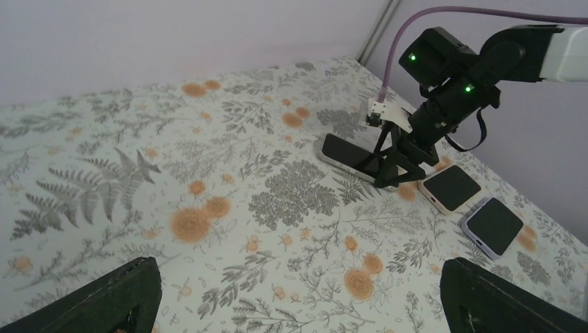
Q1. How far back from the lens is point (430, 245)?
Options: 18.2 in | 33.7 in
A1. 18.2 in

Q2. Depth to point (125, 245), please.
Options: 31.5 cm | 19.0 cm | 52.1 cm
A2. 31.5 cm

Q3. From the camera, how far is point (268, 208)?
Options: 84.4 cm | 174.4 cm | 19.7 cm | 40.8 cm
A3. 40.8 cm

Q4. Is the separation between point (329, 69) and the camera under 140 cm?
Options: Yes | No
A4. Yes

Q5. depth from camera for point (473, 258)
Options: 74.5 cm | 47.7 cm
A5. 47.7 cm

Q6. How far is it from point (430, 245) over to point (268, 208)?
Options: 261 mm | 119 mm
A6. 261 mm

